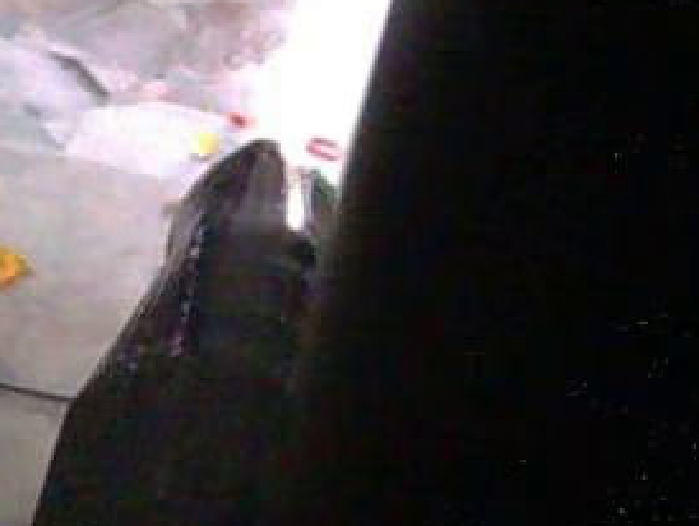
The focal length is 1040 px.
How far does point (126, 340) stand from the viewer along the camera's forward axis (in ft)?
0.257

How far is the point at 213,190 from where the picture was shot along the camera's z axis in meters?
0.085

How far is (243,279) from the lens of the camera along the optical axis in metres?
0.070

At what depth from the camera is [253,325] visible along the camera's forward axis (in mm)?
67

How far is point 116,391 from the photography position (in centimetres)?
6.9

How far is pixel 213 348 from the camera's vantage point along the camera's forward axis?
0.216 feet
